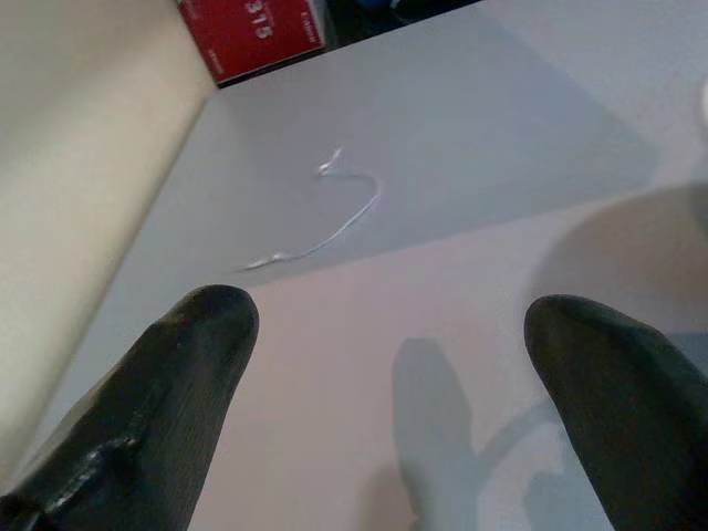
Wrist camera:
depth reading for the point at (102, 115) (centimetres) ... 33.4
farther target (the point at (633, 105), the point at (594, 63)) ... point at (594, 63)
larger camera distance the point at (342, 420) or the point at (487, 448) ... point at (342, 420)
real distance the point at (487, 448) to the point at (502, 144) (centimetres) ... 18.7
